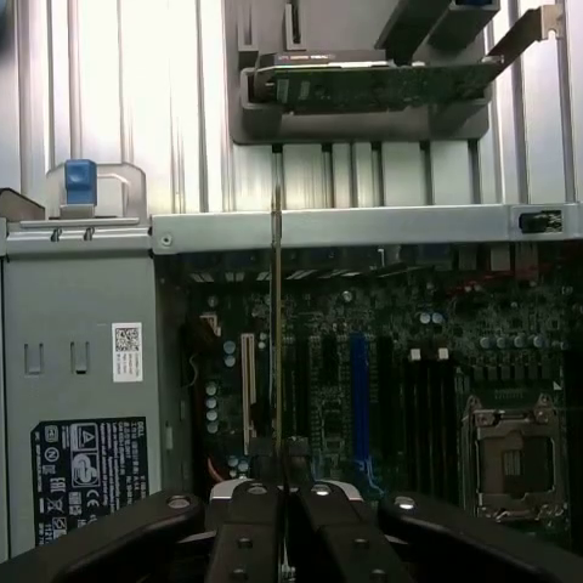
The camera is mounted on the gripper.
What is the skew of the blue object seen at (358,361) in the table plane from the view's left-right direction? approx. 89°
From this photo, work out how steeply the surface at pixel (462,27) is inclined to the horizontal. approx. 85°
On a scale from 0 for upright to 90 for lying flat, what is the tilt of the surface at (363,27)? approx. 90°
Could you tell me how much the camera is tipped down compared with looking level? approx. 83°
